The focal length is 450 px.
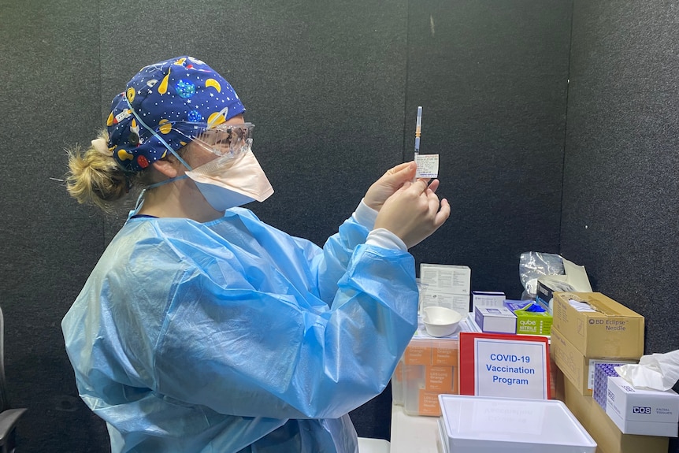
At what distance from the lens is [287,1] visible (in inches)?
71.8

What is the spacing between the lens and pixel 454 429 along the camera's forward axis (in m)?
1.01

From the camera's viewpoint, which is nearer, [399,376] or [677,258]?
[677,258]

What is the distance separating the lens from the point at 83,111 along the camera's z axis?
1.90 meters

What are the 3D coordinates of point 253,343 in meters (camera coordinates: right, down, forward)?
(-0.13, 0.18, 0.71)

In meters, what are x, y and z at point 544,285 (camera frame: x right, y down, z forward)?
(0.67, 0.19, 1.48)

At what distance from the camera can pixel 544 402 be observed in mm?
1147

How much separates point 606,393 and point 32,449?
7.43ft

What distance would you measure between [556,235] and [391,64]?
37.1 inches

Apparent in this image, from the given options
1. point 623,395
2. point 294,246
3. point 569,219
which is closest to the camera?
point 623,395

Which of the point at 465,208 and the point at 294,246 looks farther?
the point at 465,208

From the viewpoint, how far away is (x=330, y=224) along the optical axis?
75.3 inches

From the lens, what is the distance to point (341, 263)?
1.11m

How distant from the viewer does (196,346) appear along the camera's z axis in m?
0.68

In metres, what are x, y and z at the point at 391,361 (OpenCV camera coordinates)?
(0.09, 0.23, 0.76)

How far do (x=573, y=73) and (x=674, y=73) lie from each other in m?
0.69

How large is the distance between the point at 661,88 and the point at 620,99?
226 mm

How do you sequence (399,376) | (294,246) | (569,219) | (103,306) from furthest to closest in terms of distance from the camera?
(569,219), (399,376), (294,246), (103,306)

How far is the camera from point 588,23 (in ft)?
5.23

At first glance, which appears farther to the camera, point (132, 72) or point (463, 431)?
point (132, 72)

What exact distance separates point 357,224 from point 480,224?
2.91 feet

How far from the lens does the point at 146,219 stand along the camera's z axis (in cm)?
81

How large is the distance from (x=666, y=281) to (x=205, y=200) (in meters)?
1.04
